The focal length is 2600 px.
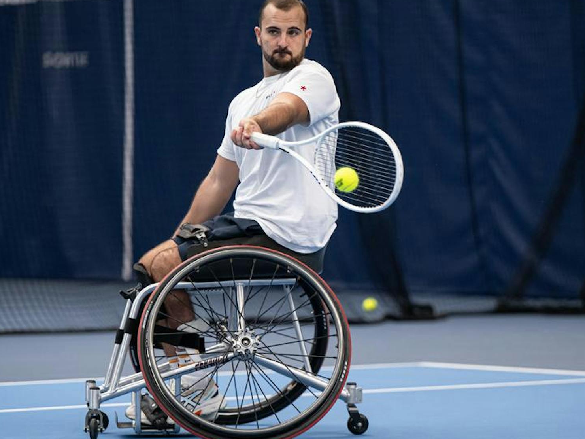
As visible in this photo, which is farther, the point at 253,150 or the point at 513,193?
the point at 513,193

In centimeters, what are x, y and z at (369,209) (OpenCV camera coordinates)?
(19, -2, 640)

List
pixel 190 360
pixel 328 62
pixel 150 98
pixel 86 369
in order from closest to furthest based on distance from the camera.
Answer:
pixel 190 360
pixel 86 369
pixel 328 62
pixel 150 98

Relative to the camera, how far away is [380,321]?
14.5m

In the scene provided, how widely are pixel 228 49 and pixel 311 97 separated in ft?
34.5

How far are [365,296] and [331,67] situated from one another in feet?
7.88

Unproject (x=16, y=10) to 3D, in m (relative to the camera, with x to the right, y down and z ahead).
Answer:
(-2.06, -1.56, 19.43)

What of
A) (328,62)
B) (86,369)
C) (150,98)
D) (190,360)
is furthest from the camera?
(150,98)

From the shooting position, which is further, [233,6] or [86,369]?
[233,6]

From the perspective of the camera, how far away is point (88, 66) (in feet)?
62.7

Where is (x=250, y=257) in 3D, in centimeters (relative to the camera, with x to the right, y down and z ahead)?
(-11, 10, 662)

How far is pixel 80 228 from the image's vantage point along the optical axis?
19383mm

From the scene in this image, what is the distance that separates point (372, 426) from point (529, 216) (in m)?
9.16

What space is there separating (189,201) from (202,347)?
10112mm

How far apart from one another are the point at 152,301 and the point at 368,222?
27.3 feet

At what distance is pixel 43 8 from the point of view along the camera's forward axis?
19353 millimetres

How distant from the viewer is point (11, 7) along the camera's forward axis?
1947cm

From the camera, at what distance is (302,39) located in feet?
23.1

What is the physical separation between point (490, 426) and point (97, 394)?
1245 millimetres

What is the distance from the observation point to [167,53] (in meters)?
17.5

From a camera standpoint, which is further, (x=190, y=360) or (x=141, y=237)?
(x=141, y=237)

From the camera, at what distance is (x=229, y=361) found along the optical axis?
6.64 metres

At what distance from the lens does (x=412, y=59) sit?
16.8 metres
